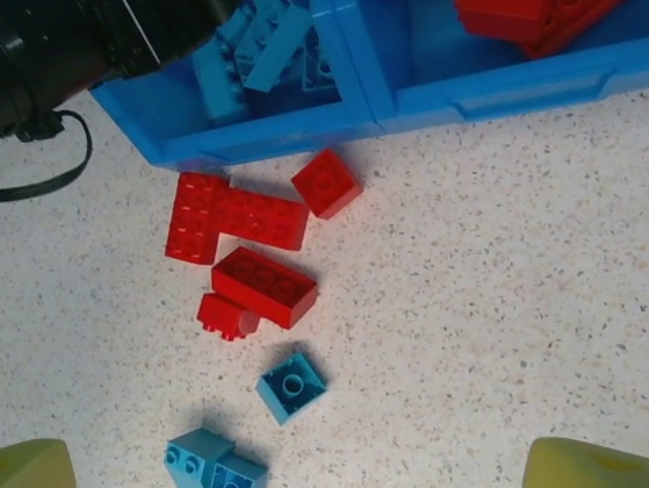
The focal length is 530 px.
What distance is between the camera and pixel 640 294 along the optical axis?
290 mm

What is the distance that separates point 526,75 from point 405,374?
0.181 meters

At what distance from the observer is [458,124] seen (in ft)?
1.083

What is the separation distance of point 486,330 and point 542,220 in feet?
0.230

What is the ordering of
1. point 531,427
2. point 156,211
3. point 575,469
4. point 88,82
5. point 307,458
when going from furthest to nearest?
point 156,211 → point 307,458 → point 531,427 → point 88,82 → point 575,469

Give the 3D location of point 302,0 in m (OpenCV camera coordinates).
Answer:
(-0.015, -0.153, 0.341)

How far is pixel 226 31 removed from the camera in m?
0.357

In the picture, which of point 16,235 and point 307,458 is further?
point 16,235

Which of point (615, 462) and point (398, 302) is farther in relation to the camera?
point (398, 302)

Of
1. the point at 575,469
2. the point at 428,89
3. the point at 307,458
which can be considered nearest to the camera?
the point at 575,469

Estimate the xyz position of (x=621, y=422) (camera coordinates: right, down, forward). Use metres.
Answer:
(0.158, 0.095, 0.288)

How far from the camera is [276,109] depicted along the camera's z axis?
0.369m

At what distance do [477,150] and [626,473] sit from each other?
268 mm

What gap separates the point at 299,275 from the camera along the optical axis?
349mm

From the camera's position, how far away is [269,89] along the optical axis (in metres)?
0.357

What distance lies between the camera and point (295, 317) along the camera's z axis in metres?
0.335

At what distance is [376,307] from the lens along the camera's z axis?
341 mm

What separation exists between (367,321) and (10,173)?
0.362 m

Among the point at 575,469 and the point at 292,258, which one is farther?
the point at 292,258

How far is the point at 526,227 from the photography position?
31.2 cm

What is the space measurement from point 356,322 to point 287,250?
0.226ft

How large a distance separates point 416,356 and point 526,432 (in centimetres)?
7.4

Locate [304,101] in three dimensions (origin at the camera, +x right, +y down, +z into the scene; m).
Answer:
(-0.014, -0.095, 0.360)
